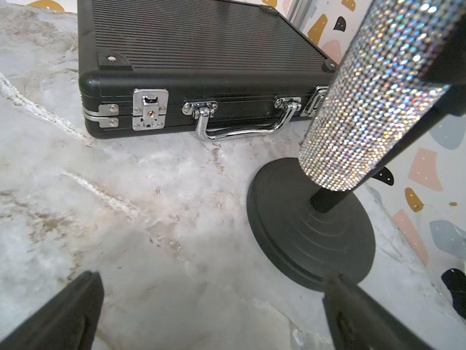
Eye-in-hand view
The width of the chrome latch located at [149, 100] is 2.7 cm.
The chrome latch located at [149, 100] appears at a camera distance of 19.1 cm.
